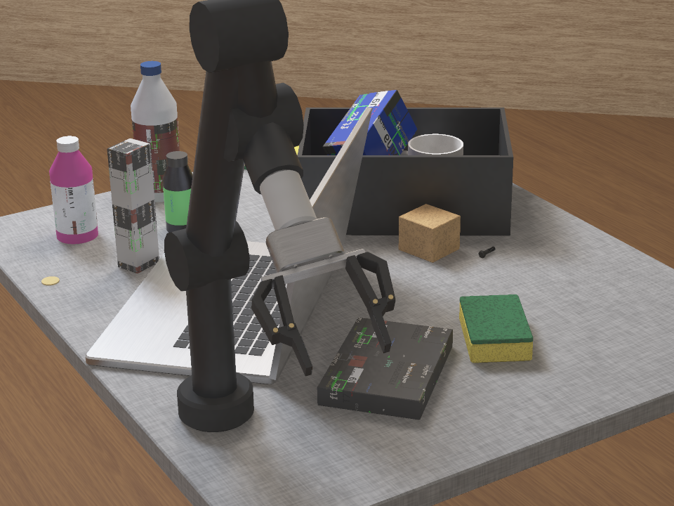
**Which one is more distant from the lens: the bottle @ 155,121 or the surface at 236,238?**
The bottle @ 155,121.

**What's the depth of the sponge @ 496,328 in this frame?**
Around 1.69 meters.

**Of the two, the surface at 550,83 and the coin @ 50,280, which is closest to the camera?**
The coin @ 50,280.

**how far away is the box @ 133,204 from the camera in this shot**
Around 1.87 meters.

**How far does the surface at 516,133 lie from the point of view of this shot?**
Around 4.45 meters.

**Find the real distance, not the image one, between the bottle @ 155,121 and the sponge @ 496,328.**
Around 0.66 meters.

